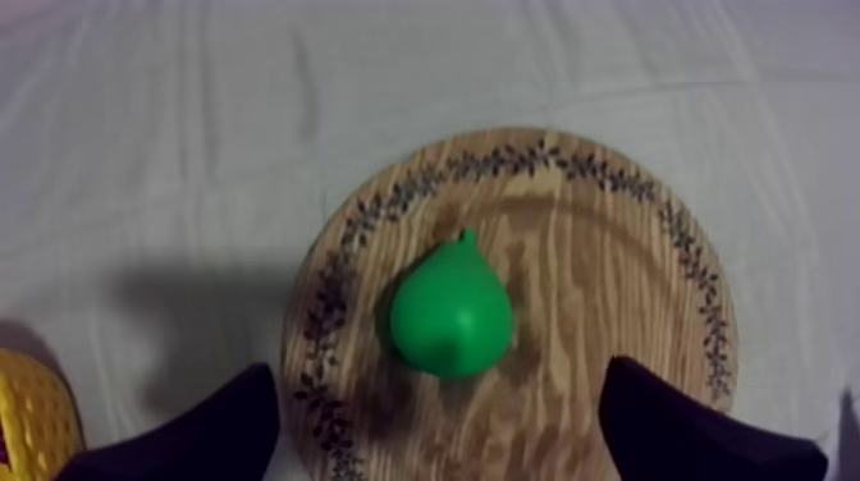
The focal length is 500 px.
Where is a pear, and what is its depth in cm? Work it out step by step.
Pixel: (449, 311)
Opposite edges: (420, 263), (480, 372)
Apparent size = sqrt((480 - 420)**2 + (372 - 263)**2) = 124 px
Actual size ~ 7.7 cm
Distance from the camera = focal length * actual size / apparent size = 500 * 7.7 / 124 = 31.0 cm
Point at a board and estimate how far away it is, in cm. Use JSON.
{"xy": [600, 256], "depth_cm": 34.6}
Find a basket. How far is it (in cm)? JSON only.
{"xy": [32, 416], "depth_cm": 19.8}
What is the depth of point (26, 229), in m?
0.307
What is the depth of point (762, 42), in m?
0.417
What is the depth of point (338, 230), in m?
0.332
